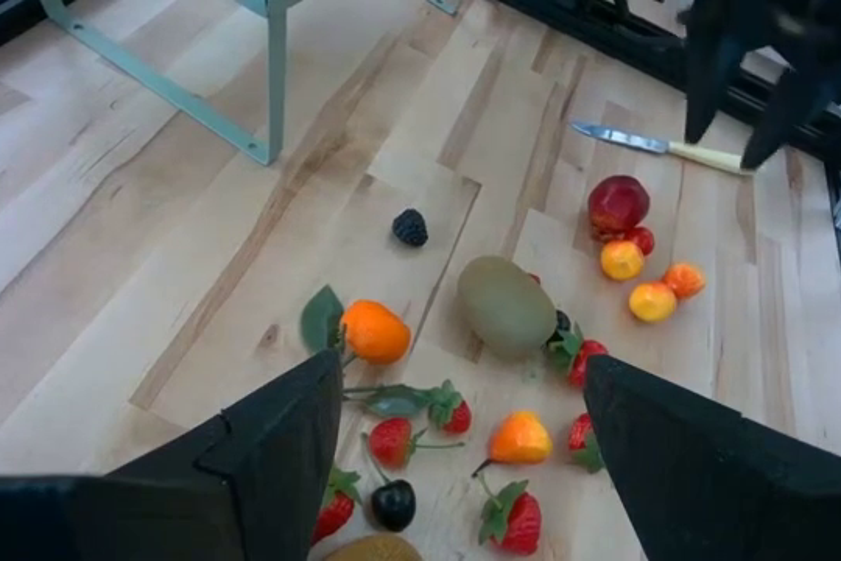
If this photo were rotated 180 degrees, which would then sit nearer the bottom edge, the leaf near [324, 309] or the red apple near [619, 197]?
the red apple
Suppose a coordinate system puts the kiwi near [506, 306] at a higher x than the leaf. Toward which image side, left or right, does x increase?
right
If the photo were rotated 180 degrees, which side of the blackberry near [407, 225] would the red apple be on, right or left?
left
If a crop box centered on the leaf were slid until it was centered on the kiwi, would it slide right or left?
right
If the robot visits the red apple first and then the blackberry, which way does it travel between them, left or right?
left
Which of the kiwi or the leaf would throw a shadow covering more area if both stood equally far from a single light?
the kiwi
